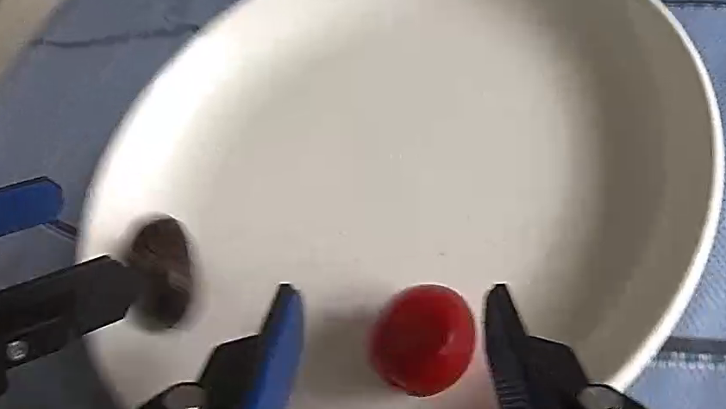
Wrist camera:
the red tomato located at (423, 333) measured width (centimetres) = 3
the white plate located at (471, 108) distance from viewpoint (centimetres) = 22
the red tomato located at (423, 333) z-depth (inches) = 5
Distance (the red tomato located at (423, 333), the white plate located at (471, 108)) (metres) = 0.11
